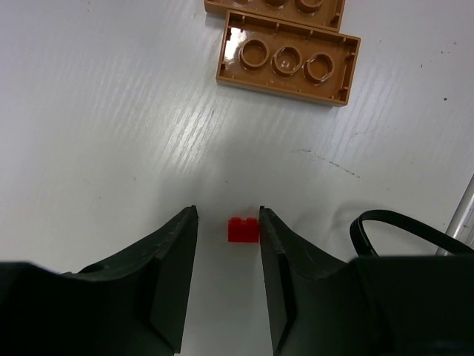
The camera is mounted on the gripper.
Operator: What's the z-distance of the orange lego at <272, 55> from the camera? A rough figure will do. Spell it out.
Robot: One hundred thirty-seven millimetres
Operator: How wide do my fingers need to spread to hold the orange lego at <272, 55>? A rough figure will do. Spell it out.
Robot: Thirty-two millimetres
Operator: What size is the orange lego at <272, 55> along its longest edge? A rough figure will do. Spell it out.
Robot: Sixty-two millimetres
